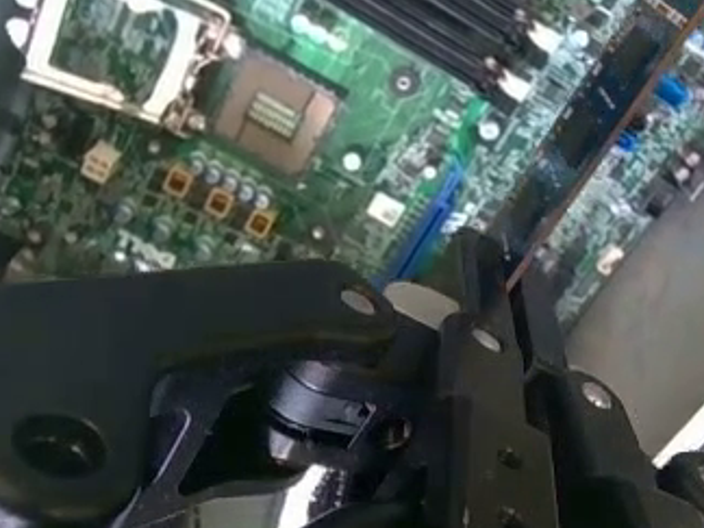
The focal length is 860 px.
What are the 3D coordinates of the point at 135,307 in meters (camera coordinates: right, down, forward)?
(-0.022, 0.005, 0.091)

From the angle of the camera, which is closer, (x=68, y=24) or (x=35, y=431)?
(x=35, y=431)

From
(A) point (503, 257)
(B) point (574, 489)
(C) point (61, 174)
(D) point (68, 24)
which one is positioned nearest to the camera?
(B) point (574, 489)

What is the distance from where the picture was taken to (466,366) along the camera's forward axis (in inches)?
4.27

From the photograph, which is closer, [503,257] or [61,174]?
[503,257]

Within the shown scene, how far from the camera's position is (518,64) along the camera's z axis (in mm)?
319

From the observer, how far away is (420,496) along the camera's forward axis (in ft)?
0.29

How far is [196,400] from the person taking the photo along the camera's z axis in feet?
0.31

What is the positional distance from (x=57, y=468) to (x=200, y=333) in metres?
0.02

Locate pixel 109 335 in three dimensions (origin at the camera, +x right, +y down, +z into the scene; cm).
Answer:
(-2.3, 0.7, 8.6)

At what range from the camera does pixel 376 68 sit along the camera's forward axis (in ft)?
1.11

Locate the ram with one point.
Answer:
(605, 142)

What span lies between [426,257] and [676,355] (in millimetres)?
119

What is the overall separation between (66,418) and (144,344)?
0.01 metres

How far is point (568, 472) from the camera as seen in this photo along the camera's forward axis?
10.2 cm

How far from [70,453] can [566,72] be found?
0.960ft

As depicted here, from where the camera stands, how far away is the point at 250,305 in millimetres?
100

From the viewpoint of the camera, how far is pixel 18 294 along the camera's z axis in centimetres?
8.6
